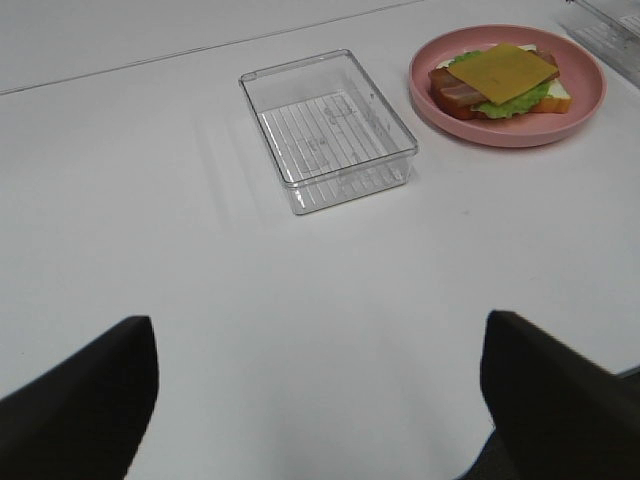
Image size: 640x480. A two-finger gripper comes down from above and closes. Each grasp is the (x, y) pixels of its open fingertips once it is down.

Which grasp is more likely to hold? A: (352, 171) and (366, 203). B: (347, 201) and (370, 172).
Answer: A

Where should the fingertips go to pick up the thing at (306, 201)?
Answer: [[358, 124], [400, 112]]

